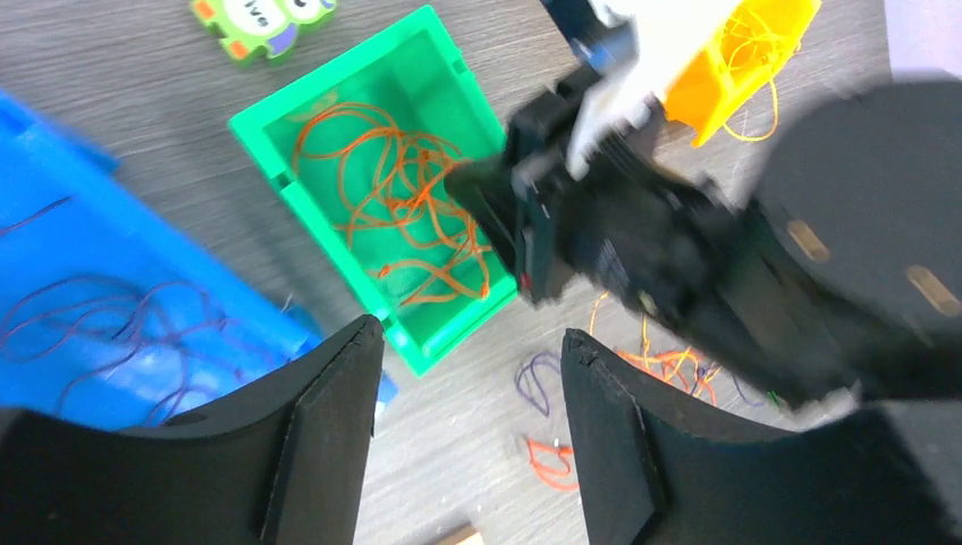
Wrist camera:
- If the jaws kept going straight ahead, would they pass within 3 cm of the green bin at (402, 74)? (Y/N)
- N
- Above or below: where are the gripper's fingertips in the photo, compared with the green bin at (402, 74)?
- The gripper's fingertips appear below the green bin at (402, 74) in the photo.
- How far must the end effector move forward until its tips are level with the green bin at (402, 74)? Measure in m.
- About 0.216 m.
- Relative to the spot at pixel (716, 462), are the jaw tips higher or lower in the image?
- The jaw tips are higher in the image.
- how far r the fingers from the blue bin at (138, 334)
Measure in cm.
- The fingertips are 23.4 cm from the blue bin at (138, 334).
